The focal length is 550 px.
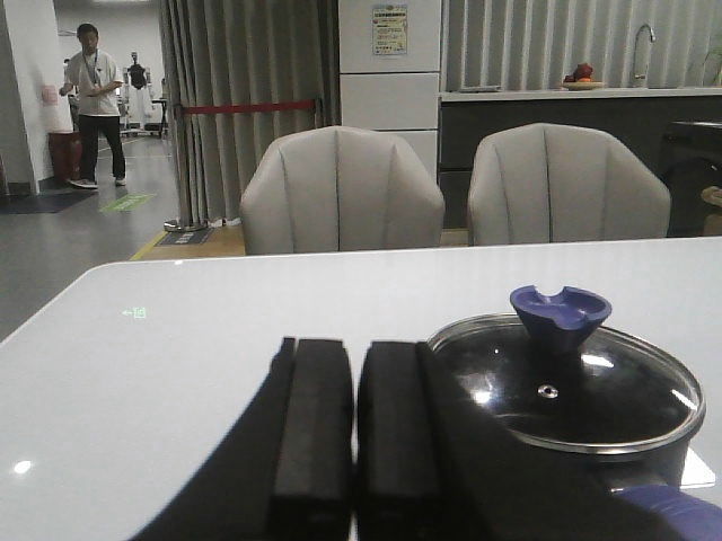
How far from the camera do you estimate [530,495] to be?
66mm

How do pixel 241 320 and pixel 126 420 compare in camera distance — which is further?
pixel 241 320

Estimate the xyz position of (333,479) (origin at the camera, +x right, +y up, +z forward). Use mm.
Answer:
(-4, -31, 74)

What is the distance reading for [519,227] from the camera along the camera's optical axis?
1.375 metres

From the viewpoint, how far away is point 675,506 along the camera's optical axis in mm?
245

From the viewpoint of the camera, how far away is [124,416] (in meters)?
0.481

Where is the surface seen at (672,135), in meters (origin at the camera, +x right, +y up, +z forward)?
(1.215, 0.429, 2.181)

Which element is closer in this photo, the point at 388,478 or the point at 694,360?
the point at 388,478

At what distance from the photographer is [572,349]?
36.2 cm

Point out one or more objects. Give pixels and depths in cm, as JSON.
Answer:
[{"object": "notice", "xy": [390, 28], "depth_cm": 302.0}]

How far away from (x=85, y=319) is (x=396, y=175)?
846 millimetres

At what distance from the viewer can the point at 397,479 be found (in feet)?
0.257

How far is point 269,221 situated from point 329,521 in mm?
1234

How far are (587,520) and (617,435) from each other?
0.888 feet

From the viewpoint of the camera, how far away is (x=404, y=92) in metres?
3.075

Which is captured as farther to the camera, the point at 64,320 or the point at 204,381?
the point at 64,320

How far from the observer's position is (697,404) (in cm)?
33.2

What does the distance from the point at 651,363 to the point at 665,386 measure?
0.030m
